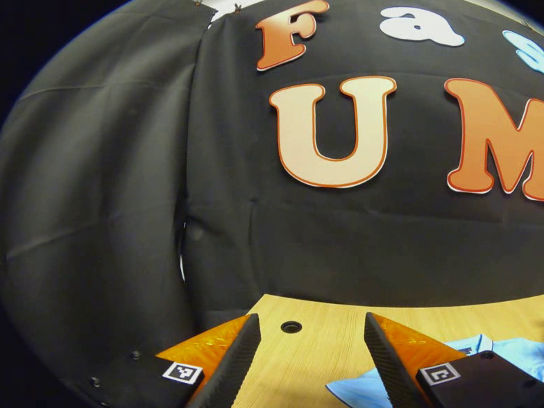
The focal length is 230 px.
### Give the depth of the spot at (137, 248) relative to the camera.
19 inches

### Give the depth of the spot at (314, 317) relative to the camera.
20 inches

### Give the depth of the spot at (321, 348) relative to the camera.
15 inches

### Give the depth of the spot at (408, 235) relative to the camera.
18 inches

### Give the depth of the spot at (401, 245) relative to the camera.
19 inches

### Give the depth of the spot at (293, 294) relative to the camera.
26 inches

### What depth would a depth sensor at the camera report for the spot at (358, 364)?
12 inches

